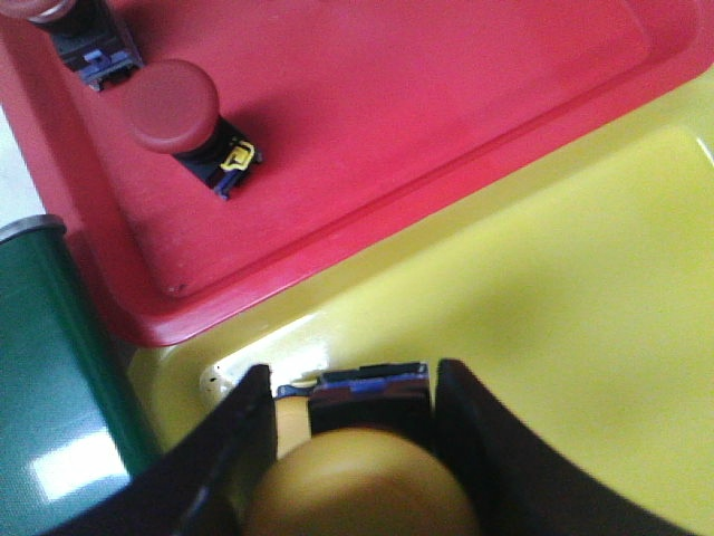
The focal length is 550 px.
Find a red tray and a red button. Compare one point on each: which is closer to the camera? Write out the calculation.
Red tray: at (385, 111), depth ≈ 28.6 cm
Red button: at (172, 95), depth ≈ 21.2 cm
Comparison: 21.2 < 28.6
Closer to the camera: red button
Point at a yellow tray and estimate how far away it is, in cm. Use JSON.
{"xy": [563, 279], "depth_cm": 27.1}
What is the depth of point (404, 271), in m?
0.275
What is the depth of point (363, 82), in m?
0.288
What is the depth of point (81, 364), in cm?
20.7
